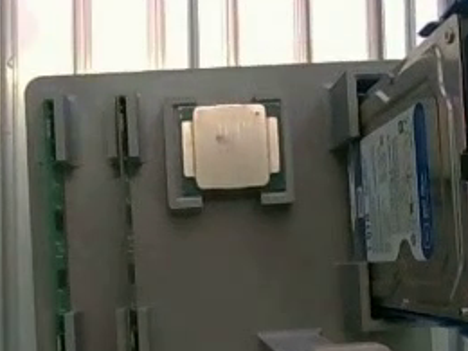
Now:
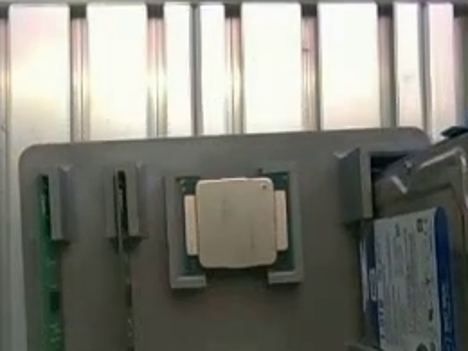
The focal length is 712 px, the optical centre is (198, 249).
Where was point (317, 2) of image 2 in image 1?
out of view
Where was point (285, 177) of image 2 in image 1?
[277, 104]
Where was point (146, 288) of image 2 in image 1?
[146, 209]
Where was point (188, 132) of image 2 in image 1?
[185, 65]
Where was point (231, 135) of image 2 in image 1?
[226, 67]
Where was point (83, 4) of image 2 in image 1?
out of view
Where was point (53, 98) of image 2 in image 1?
[58, 36]
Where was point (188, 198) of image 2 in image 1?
[185, 124]
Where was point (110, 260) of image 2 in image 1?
[112, 182]
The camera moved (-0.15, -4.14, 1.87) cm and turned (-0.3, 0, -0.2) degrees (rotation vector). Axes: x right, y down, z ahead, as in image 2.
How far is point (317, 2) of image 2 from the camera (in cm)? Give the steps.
In image 1: out of view, so can't triangulate
Depth by eye ~ 36.8 cm
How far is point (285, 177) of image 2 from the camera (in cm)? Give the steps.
In image 1: (277, 104)
Lens distortion: small
Without the rotation = (277, 104) rotated by (0.3, 0, 0.2) degrees = (278, 100)
Parallax in y = 100 - 177 = -77 px
Pixels from centre = 100 - 249 = -149 px
Depth = (focal length * move down - pixels from centre * move ahead) / parallax = (712 * (-4.14) - (-149) * 1.87) / (-77) = (-2947.68 - (-278.63)) / (-77) = -2669.05 / (-77) = 34.7 cm
